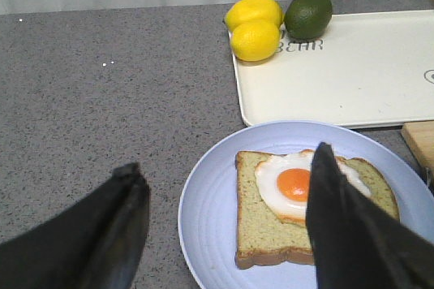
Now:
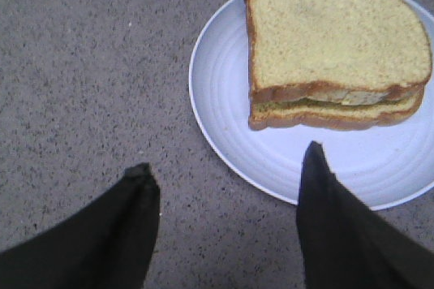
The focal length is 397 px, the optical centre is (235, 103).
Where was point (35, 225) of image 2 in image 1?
out of view
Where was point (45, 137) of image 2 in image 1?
hidden
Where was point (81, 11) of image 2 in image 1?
[81, 156]
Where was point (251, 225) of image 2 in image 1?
out of view
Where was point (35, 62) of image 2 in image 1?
[32, 205]
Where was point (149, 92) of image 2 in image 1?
hidden
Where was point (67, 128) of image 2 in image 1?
hidden
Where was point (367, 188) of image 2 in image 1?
out of view
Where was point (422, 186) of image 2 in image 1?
out of view
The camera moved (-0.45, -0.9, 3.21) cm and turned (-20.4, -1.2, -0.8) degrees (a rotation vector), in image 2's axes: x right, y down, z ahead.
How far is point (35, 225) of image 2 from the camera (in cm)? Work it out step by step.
Same point in image 1: out of view, so can't triangulate
Estimated depth ≈ 29.8 cm
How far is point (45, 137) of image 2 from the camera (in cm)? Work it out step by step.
Same point in image 1: hidden, so can't triangulate
Estimated depth ≈ 33.2 cm
